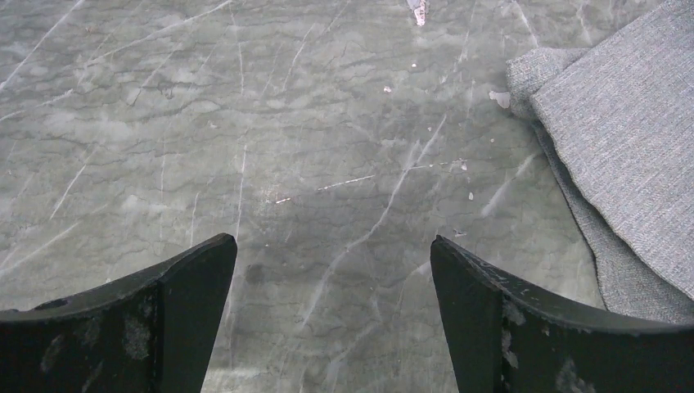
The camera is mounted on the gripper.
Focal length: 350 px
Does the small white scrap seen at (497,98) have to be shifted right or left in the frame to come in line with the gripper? Left.
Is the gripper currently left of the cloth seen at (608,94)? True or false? True.
